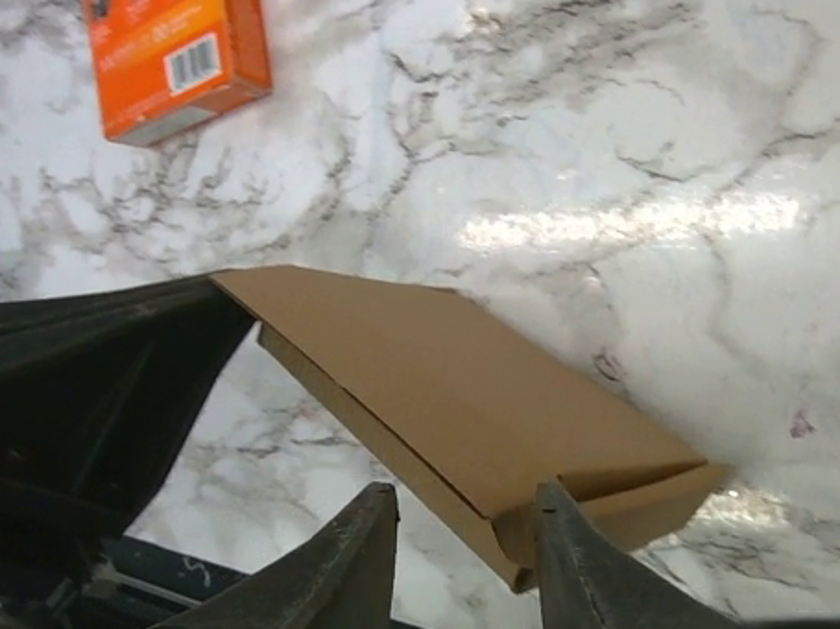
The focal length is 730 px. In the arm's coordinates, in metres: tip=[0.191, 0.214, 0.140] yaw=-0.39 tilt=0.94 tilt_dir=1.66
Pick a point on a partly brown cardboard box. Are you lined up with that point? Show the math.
Partly brown cardboard box: at (471, 412)
Spot straight below the gripper: (484, 495)
Gap right in the image: about -0.021 m
Gap up in the image: about 0.015 m
Image right, in the arm's axes = (cos(yaw), sin(yaw)) = (cos(-0.39), sin(-0.39)) = (0.925, -0.380)
Image up, in the arm's axes = (-sin(yaw), cos(yaw)) = (0.380, 0.925)
Move = gap right * image right + gap up * image up = -0.021 * (0.925, -0.380) + 0.015 * (0.380, 0.925) = (-0.014, 0.022) m
Goal = tip + move = (0.191, 0.214) + (-0.014, 0.022) = (0.177, 0.236) m
Distance to move = sqrt((-0.014)^2 + 0.022^2) = 0.026 m
Lined up (within 0.02 m)? 0.026 >= 0.02, so no
